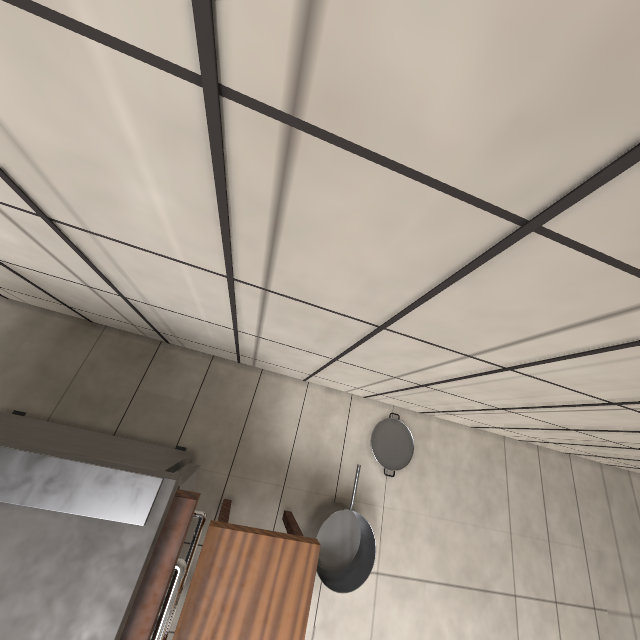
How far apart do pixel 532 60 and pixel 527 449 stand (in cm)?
260.4

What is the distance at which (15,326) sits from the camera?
4.703ft

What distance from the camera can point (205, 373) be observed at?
160.2cm

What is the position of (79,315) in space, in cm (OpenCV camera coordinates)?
(-136.8, -2.6, 147.0)

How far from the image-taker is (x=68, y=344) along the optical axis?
1469 mm

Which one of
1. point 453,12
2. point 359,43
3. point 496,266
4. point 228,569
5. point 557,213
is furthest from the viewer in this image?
point 228,569

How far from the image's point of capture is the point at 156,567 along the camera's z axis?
64.4 cm

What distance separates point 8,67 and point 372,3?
451mm

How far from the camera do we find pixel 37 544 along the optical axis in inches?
22.00

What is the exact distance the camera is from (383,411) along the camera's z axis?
181.7cm

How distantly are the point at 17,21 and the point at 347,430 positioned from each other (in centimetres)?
184.4

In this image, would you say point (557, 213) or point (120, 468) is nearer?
point (557, 213)

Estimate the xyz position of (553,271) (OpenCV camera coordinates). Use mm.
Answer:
(386, -80, 428)

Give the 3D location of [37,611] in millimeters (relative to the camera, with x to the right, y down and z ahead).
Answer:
(-576, 594, 527)

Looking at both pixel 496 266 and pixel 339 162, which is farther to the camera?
pixel 496 266

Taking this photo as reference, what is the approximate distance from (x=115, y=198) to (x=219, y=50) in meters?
0.38

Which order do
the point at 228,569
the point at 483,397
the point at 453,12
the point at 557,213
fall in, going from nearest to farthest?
1. the point at 453,12
2. the point at 557,213
3. the point at 228,569
4. the point at 483,397

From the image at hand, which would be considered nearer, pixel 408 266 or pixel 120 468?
pixel 408 266

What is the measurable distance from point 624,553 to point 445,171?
3.26 m

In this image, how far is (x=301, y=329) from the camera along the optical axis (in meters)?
0.91

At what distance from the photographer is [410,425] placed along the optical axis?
1832mm

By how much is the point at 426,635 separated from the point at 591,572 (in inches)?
53.36

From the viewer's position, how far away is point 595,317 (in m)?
0.51
